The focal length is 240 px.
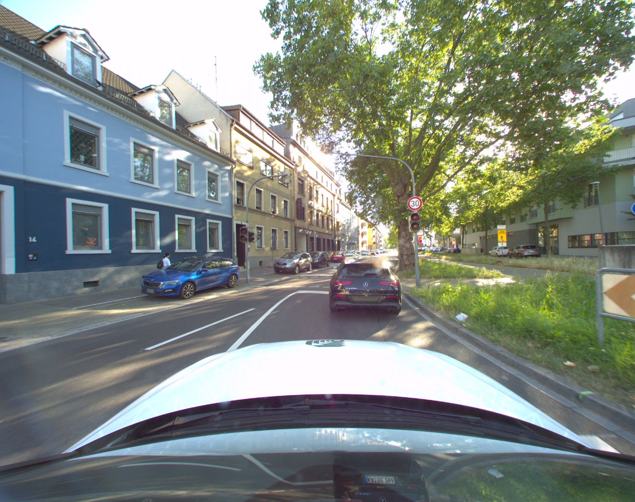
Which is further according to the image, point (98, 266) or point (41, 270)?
point (98, 266)

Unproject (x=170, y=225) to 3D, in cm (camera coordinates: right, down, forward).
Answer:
(-834, -130, 1306)

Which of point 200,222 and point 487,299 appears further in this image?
point 200,222

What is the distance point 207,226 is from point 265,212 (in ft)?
23.2

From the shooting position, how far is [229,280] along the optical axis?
11.2m

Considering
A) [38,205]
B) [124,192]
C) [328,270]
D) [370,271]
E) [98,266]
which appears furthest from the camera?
[328,270]

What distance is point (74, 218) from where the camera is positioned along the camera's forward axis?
9.47 metres

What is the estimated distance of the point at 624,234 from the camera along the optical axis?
21257 millimetres

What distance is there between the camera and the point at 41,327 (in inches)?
222

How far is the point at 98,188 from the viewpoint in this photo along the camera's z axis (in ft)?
32.8

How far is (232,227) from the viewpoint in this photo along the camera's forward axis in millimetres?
17574

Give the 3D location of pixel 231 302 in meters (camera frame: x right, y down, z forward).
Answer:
(-3.04, 1.76, 8.02)

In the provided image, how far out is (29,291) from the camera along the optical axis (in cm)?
800

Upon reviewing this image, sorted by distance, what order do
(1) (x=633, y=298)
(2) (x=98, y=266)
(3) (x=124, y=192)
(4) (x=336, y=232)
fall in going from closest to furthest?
(1) (x=633, y=298) < (2) (x=98, y=266) < (3) (x=124, y=192) < (4) (x=336, y=232)

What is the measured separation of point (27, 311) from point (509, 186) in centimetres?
3358

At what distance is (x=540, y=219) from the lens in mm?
31431

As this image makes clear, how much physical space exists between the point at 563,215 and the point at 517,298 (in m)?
32.7

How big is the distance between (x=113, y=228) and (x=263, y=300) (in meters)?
8.12

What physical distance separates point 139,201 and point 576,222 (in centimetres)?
3995

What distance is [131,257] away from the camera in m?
11.1

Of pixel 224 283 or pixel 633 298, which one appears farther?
pixel 224 283

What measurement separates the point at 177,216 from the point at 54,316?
315 inches

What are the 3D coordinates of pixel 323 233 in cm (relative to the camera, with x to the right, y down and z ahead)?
(23, -241, 3720)
